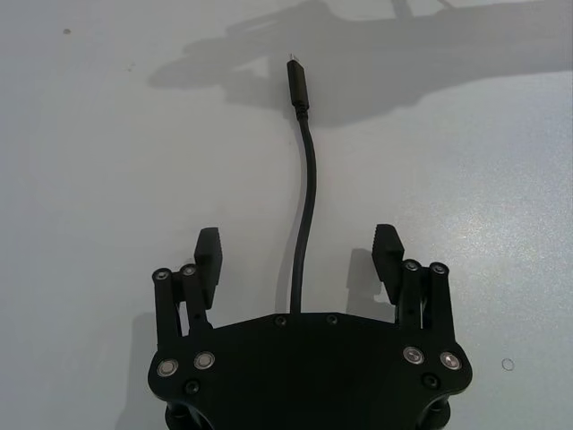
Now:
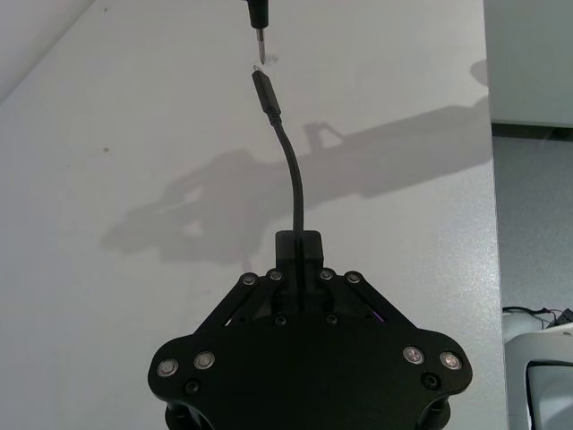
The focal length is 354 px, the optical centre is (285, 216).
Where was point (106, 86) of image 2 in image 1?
out of view
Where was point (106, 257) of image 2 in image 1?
[70, 167]
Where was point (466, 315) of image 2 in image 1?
[534, 286]
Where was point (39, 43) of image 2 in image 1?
out of view
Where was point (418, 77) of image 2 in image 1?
out of view
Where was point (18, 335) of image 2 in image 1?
out of view
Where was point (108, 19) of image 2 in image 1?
out of view
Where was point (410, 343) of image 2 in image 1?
on the gripper
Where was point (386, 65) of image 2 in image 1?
out of view
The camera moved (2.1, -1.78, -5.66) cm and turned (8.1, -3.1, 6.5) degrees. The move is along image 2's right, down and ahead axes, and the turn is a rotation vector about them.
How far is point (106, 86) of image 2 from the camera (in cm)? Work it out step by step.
Match in image 1: out of view, so can't triangulate
Depth by eye ≈ 42.5 cm
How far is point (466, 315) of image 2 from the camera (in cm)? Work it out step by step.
Match in image 1: (534, 286)
Lens distortion: small
With the camera's turn undone = (534, 286) rotated by (-8.1, 3.1, -6.5) degrees = (583, 311)
Shift in x = 583 − 466 = 117 px
Pixels from centre = 583 − 285 = 298 px
Depth = (focal length × move right − pixels from centre × move ahead) / shift = (354 × 2.1 − 298 × (-5.66)) / 117 = (743.4 − (-1686.68)) / 117 = 2430.08 / 117 = 20.8 cm
